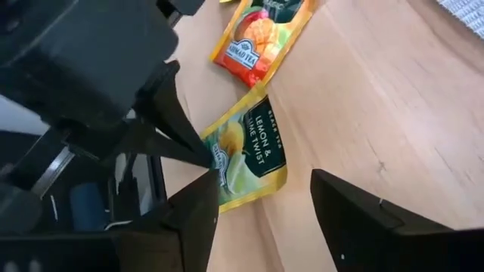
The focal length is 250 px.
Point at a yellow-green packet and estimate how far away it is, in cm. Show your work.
Pixel: (240, 139)
Opposite edges: (233, 107), (256, 198)
Size in pixels = √((256 − 233)² + (198 − 107)²) = 94 px
True size ≈ 6.8 cm
Depth = focal length × true size ÷ size in pixels = 250 × 6.8 ÷ 94 = 18.1 cm
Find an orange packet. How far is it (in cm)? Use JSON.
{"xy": [268, 22], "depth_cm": 17.6}
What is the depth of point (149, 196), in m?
0.23
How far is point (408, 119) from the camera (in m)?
0.12
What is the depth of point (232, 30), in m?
0.20
